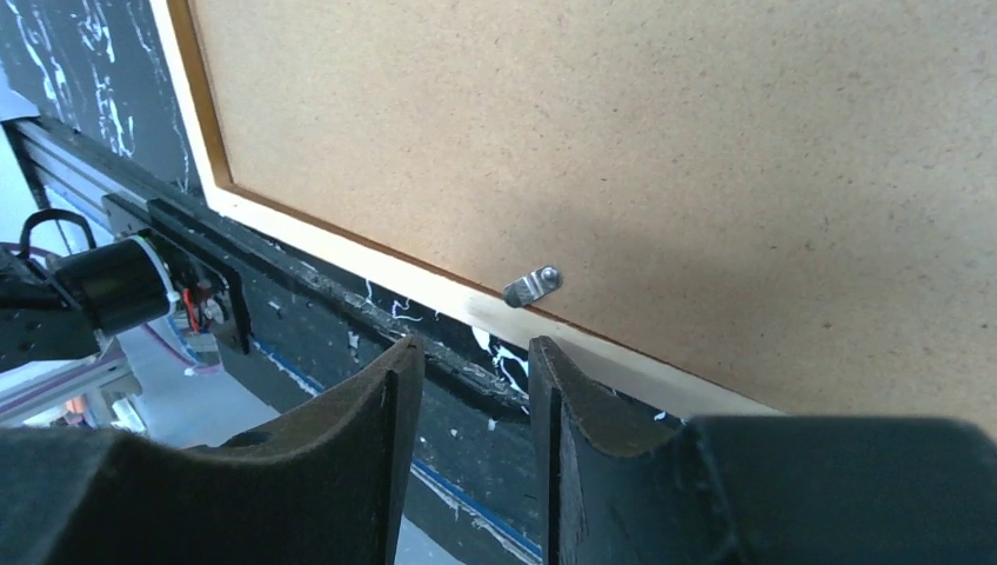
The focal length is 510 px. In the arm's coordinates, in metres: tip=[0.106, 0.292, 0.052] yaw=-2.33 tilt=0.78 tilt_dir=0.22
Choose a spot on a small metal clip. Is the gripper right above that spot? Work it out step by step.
Small metal clip: pixel (541, 281)
Where the gripper would land: (509, 323)
Error right in the picture ≈ 0.010 m
Error up in the picture ≈ 0.017 m
Picture right, in the arm's axes = (cos(yaw), sin(yaw)) = (cos(-2.33), sin(-2.33)) = (-0.688, -0.725)
Picture up, in the arm's axes = (-sin(yaw), cos(yaw)) = (0.725, -0.688)
Move = error right * picture right + error up * picture up = 0.010 * (-0.688, -0.725) + 0.017 * (0.725, -0.688) = (0.005, -0.019) m
Target = tip + move = (0.106, 0.292) + (0.005, -0.019) = (0.111, 0.273) m
Length of the move = sqrt(0.005^2 + (-0.019)^2) = 0.01965 m
Lined up (within 0.02 m)? 0.01965 < 0.02, so yes
